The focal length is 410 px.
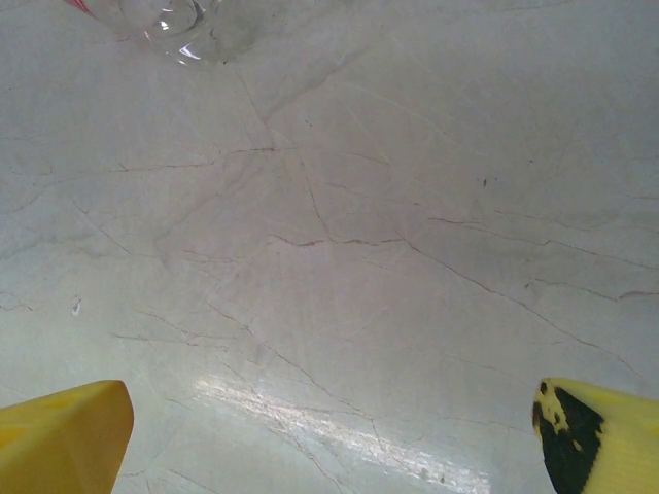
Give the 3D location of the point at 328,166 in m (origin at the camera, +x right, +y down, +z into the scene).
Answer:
(0.002, -0.041, 0.202)

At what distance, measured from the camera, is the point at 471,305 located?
0.179m

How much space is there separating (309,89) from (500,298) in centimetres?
13.7

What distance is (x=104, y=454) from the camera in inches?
3.30

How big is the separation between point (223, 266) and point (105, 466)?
13.9 centimetres

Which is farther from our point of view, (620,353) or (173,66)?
(173,66)

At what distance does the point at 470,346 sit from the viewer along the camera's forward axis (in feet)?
0.586

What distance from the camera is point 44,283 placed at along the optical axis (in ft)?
0.848

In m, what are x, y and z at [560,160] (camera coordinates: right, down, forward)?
(0.100, -0.037, 0.170)

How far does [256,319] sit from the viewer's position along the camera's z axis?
212 millimetres

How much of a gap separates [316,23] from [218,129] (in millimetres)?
75

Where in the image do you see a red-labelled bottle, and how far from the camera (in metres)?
[175, 21], 0.180 metres

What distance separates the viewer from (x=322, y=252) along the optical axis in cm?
20.1

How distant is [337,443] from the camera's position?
0.643 ft

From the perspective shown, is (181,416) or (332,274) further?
(181,416)

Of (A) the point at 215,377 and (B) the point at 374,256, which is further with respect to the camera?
(A) the point at 215,377

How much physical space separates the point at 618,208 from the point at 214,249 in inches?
7.44

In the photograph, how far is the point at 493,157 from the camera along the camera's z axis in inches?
7.00
